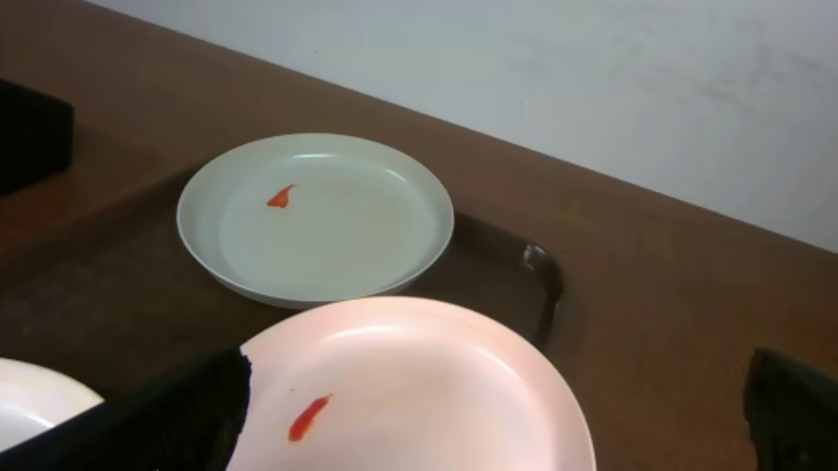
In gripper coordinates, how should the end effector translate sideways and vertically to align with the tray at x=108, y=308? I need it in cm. left: 22, down: 11
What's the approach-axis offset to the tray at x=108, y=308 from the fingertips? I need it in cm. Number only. 16
